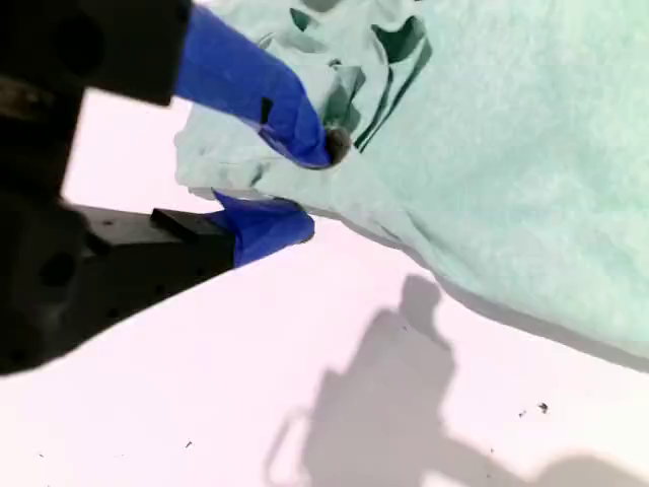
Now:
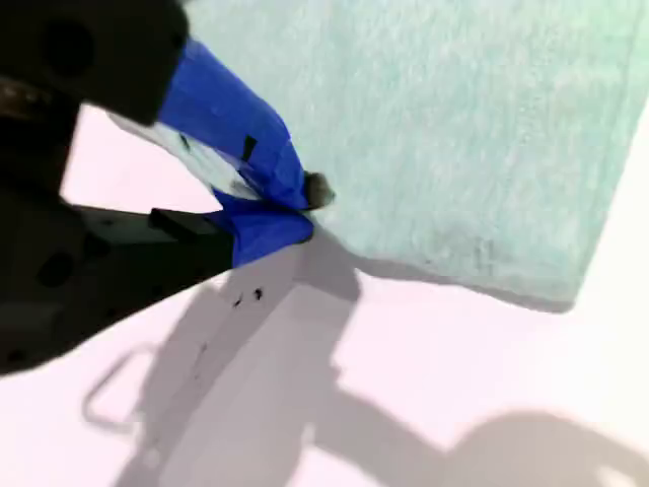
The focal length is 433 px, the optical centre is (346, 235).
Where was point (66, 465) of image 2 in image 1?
out of view
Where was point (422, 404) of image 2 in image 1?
out of view
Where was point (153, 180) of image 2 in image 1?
[381, 266]
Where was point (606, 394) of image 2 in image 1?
out of view
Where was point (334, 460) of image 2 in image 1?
out of view
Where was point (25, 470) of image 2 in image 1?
out of view
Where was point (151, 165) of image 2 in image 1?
[375, 252]
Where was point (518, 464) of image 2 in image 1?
out of view
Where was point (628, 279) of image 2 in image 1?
out of view
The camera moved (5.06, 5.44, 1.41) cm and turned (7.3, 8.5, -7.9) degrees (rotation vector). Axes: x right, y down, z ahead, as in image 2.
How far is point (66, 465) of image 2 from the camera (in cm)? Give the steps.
In image 1: out of view, so can't triangulate
Depth by eye: about 13.2 cm
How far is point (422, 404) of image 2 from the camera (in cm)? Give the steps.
In image 1: out of view, so can't triangulate
Depth by eye: about 9.9 cm
